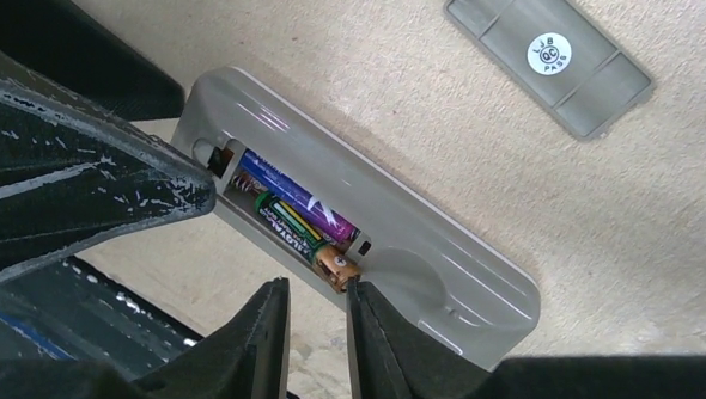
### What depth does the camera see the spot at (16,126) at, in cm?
about 10.9 cm

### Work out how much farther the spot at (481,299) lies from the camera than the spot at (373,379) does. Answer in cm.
about 6.3 cm

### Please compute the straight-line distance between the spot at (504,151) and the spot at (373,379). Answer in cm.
about 9.1 cm

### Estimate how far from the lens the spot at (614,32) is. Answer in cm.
about 13.9 cm

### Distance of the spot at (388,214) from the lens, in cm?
about 15.9 cm

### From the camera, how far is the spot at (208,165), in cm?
about 17.2 cm

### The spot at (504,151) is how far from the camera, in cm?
about 16.0 cm

